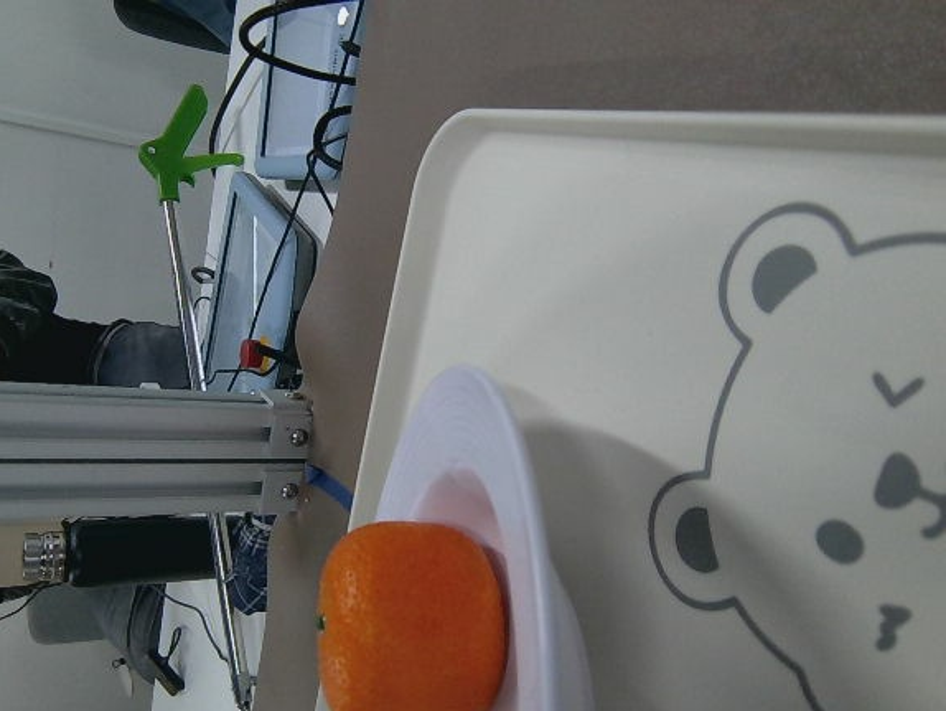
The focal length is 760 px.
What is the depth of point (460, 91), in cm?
31.1
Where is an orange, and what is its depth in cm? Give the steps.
Pixel: (412, 619)
Edge pixels: (320, 631), (505, 631)
Size in pixels = 505 - 320 = 185 px
True size ≈ 5.0 cm
Depth = focal length · true size / size in pixels = 760 · 5.0 / 185 = 20.5 cm
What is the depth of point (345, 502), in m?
0.39
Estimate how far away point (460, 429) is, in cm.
23.9
